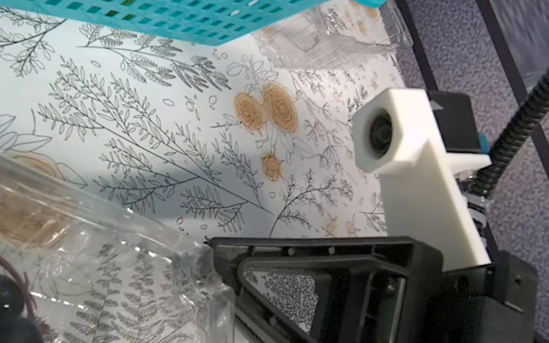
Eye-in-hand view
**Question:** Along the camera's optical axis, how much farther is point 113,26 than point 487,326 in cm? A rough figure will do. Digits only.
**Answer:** 8

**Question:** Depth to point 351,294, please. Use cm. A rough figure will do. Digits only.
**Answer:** 19

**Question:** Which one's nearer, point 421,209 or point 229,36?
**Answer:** point 421,209

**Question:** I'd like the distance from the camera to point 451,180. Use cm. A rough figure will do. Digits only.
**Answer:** 20

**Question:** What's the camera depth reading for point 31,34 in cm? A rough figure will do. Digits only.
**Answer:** 21

